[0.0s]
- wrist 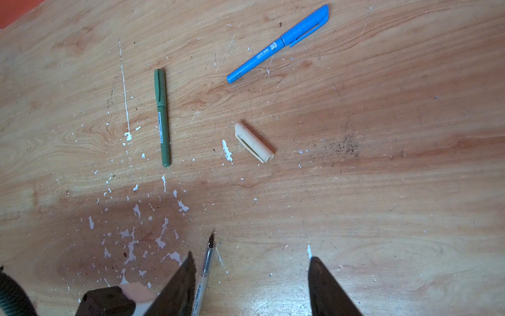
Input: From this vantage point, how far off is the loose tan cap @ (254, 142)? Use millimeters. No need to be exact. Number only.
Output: 243
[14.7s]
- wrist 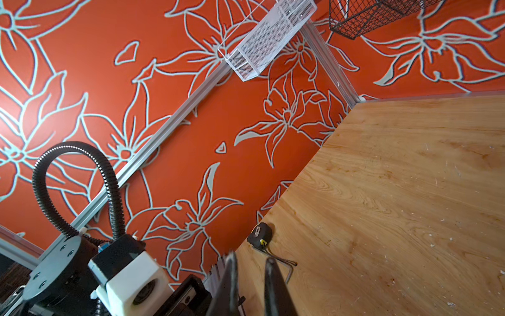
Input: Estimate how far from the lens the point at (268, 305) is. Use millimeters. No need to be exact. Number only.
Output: 72
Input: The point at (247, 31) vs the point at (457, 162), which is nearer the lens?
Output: point at (457, 162)
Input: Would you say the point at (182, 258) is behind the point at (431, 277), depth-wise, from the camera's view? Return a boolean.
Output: True
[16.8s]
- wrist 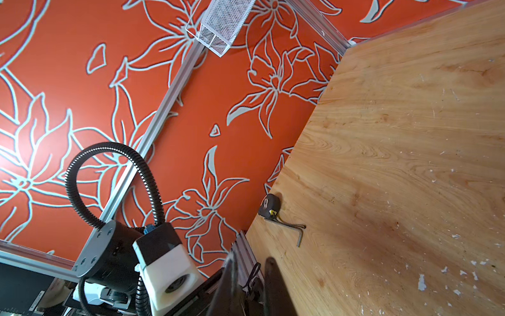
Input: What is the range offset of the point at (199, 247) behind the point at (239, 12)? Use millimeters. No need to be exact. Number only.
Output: 244
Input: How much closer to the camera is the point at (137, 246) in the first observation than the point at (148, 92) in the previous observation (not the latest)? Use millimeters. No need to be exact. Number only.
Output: 315
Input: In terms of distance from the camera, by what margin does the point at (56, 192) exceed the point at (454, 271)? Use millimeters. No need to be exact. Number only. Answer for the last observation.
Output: 324
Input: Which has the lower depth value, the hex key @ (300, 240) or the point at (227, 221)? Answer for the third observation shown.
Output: hex key @ (300, 240)
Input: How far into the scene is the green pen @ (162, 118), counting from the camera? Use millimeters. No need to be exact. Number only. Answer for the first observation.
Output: 297
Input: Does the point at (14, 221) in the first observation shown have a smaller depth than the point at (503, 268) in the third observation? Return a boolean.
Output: False
